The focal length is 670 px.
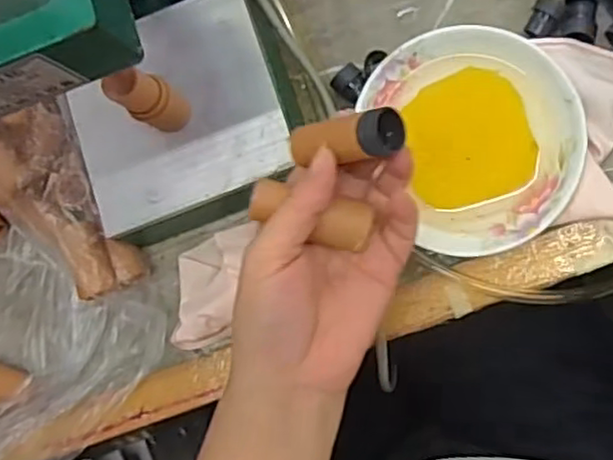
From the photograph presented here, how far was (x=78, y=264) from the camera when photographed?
16.49 inches

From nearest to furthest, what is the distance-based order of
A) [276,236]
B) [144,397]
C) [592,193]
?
[276,236], [592,193], [144,397]

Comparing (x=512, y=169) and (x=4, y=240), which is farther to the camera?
(x=4, y=240)

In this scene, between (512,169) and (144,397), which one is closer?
(512,169)

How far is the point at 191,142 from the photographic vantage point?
39.8 cm

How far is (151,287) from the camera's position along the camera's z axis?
44.3 cm

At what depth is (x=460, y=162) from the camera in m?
0.384

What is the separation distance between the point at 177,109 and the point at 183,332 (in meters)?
0.136

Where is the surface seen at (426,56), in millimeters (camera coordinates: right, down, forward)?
(73, -106, 396)

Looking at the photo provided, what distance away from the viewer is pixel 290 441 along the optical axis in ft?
1.041

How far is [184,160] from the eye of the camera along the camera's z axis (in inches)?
15.70

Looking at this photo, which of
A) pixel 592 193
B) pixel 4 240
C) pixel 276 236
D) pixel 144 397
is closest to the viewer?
pixel 276 236

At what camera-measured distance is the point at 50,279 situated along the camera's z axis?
46.6cm

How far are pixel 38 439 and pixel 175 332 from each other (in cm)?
9.5

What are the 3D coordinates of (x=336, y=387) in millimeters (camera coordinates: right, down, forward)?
(15, 74, 319)

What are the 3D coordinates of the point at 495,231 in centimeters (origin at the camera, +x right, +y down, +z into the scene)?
(11.1, 0.1, 38.1)

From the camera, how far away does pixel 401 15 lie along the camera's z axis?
42.7 cm

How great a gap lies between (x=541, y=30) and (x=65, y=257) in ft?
1.039

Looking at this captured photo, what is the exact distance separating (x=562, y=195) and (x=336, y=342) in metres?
0.157

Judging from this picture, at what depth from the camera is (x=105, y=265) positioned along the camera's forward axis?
42.4 cm

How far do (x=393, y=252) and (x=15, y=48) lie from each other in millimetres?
182

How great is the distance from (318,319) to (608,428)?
23.9 centimetres

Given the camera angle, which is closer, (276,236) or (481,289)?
(276,236)
